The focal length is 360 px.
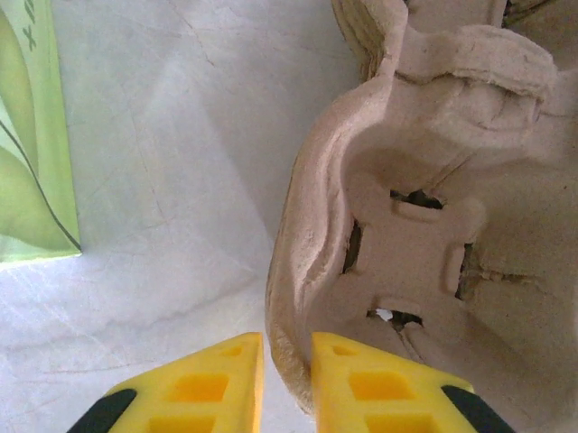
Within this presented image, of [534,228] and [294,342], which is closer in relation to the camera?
[294,342]

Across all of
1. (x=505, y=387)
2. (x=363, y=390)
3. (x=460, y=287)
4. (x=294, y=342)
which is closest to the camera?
(x=363, y=390)

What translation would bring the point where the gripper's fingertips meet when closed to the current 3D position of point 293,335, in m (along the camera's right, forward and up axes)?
(0.002, 0.002, 0.004)

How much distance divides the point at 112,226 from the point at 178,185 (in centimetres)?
3.1

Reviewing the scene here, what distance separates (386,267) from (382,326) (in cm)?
2.4

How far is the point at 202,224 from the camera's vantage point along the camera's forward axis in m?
0.150

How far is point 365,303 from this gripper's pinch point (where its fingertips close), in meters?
0.061

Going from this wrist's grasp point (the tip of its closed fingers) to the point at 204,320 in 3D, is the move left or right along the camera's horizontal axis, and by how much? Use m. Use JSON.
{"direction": "left", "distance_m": 0.034}

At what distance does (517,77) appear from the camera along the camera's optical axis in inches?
3.77

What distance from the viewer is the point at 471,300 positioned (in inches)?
5.43

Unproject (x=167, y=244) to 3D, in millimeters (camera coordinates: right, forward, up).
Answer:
(-48, 147, -11)

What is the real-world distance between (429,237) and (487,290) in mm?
29

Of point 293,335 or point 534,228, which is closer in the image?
point 293,335

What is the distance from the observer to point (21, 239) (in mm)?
98

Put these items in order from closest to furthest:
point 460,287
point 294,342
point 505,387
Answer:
point 294,342 → point 505,387 → point 460,287

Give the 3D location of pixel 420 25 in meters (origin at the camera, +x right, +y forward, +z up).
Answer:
(0.044, 0.113, 0.062)

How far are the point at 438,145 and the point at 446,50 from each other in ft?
0.086

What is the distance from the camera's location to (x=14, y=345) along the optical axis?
5.38 inches

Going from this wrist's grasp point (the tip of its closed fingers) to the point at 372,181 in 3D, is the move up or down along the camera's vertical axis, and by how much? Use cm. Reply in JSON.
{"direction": "up", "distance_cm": 4.8}

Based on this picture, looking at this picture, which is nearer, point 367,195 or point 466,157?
point 466,157

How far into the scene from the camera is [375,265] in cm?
14.5

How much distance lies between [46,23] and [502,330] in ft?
0.647

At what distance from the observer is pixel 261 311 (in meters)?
0.151

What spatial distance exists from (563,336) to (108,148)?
17.4 centimetres

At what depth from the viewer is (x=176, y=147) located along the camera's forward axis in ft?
0.491

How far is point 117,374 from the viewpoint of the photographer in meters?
0.142

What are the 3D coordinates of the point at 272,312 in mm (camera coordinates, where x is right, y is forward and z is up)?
(-3, 97, -26)
